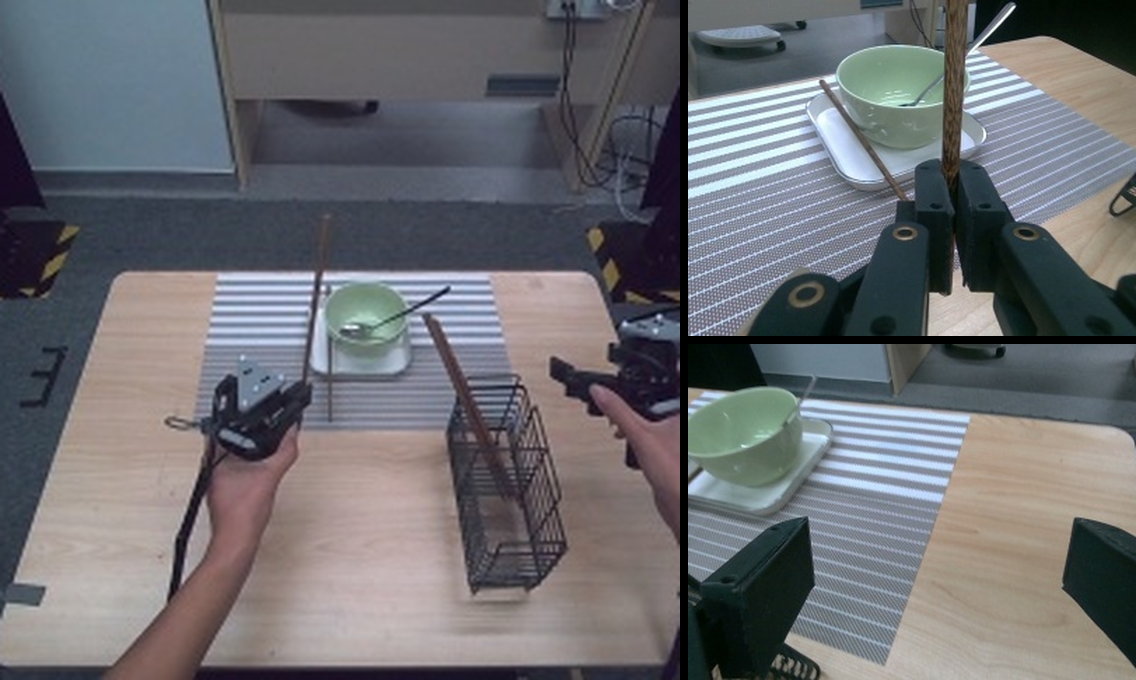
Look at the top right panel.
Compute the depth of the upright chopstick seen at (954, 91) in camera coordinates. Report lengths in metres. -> 0.091 m.
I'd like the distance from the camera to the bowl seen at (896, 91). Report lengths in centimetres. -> 33.0 cm.
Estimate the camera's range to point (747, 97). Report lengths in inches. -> 14.0 in.
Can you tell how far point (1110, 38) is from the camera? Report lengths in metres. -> 0.935 m.
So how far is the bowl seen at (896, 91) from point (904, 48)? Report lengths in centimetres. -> 4.5 cm.
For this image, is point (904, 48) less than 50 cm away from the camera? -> Yes.
